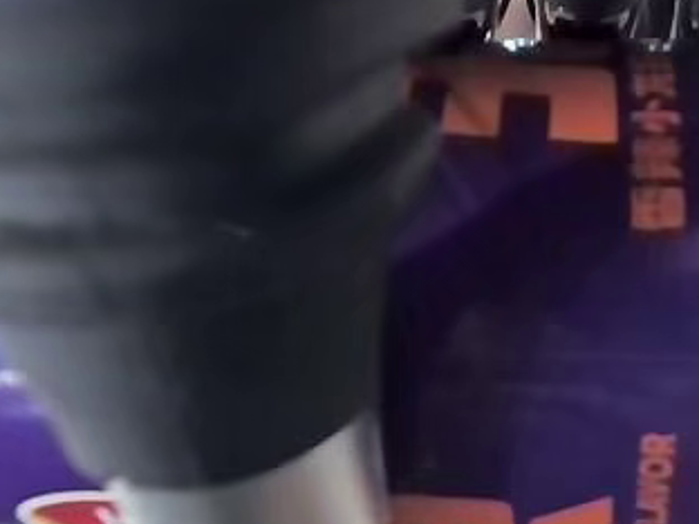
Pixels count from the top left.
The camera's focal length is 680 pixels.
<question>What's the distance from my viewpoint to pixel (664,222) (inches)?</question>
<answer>approx. 2.6 in</answer>
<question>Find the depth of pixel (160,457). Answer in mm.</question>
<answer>approx. 64 mm</answer>
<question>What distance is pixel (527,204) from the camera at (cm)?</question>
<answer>approx. 7.1 cm</answer>
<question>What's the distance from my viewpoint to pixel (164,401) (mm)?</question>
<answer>approx. 61 mm</answer>
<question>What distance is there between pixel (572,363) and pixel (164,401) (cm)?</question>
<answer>approx. 3.9 cm</answer>
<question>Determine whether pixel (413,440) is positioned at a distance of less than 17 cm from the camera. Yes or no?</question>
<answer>yes</answer>
